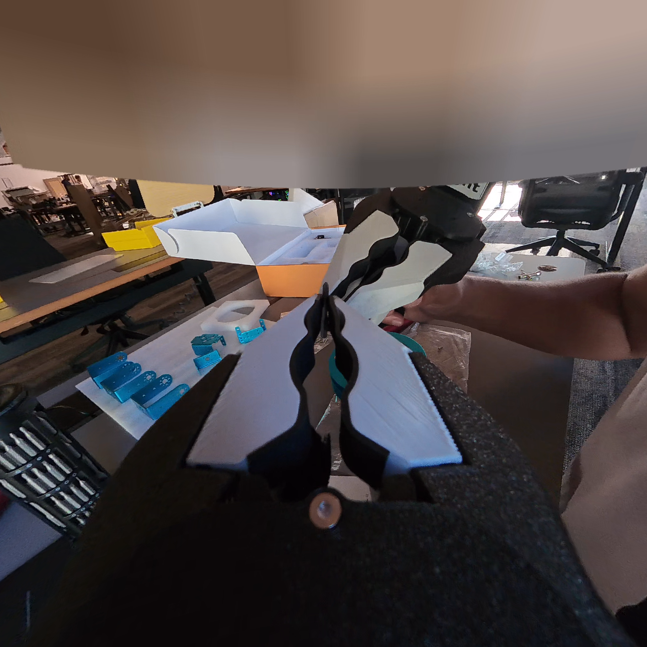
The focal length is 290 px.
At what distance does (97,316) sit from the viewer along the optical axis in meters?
1.134

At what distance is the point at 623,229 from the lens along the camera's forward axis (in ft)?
6.481

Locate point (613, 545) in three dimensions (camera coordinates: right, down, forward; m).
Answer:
(0.200, 0.154, 0.193)

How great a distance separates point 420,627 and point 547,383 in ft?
1.432

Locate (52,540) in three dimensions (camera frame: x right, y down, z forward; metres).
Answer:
(-0.288, 0.231, 0.310)

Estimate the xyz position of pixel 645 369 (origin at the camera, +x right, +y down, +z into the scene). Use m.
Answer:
(0.266, 0.038, 0.230)

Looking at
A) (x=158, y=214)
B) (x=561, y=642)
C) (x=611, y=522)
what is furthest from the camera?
(x=158, y=214)

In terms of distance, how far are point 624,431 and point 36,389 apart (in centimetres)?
276.9

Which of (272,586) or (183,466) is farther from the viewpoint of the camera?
(183,466)

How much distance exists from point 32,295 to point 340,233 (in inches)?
45.77

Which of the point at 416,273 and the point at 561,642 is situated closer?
the point at 561,642

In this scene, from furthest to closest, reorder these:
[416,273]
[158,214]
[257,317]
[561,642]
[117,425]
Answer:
[158,214] > [257,317] > [117,425] > [416,273] > [561,642]

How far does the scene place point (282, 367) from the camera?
8.9cm

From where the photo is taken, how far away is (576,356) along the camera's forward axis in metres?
0.320

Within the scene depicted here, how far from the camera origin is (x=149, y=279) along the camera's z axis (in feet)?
4.295

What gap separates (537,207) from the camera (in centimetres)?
196.1

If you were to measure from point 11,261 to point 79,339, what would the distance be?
103.5cm

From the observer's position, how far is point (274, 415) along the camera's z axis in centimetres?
7.4

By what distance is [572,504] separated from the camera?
24.5 centimetres

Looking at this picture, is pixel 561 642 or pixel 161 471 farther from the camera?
pixel 161 471

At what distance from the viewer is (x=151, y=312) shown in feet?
8.882

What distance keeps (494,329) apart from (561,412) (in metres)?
0.136

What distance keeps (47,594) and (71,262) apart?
67.22 inches
